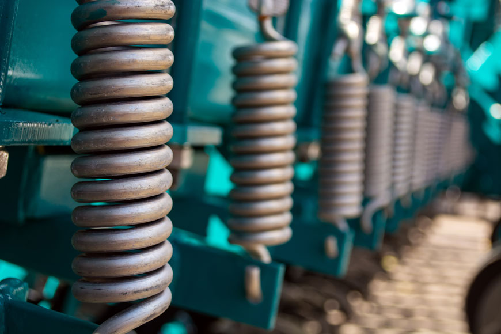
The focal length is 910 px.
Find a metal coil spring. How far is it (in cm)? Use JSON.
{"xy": [262, 145], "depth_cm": 66.7}
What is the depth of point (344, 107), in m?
0.839
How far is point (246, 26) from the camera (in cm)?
86.5
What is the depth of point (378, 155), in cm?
98.2
